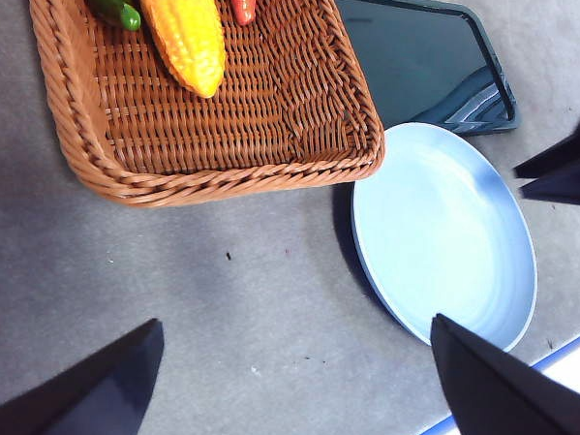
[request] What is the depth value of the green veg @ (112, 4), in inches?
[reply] 10.3 in.
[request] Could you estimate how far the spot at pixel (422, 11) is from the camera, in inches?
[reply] 19.6 in.
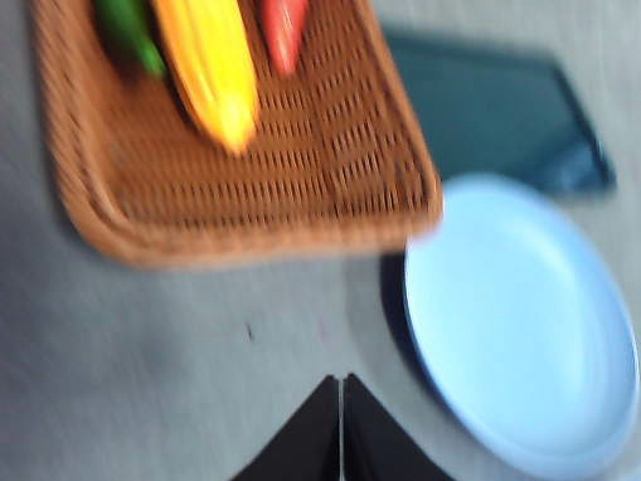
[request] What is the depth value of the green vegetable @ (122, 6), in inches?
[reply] 12.5 in.
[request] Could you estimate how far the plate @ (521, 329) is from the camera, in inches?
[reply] 15.8 in.
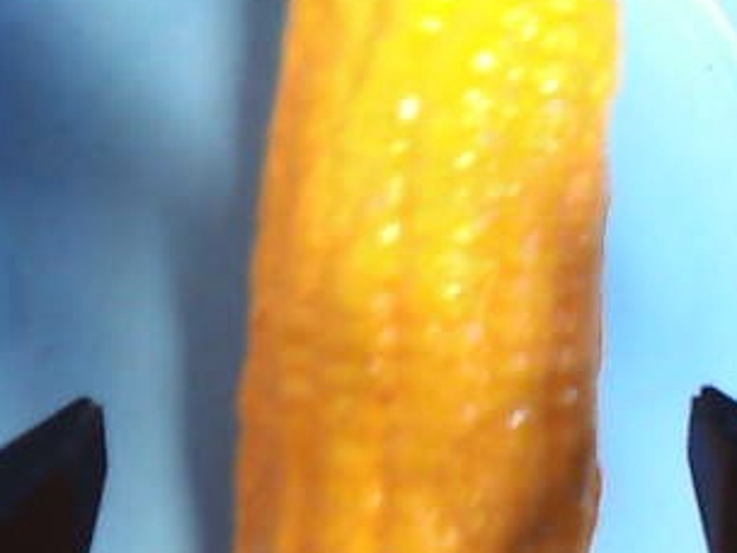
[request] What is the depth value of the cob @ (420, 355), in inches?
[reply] 6.1 in.
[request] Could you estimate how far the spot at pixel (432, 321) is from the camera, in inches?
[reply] 6.1 in.
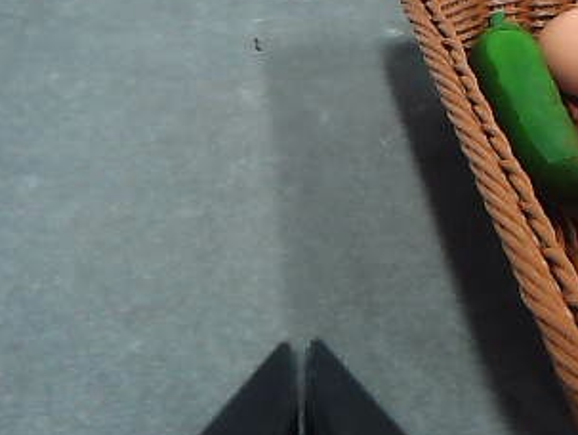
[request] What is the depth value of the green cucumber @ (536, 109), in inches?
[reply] 13.4 in.
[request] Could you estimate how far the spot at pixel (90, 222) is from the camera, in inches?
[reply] 13.6 in.
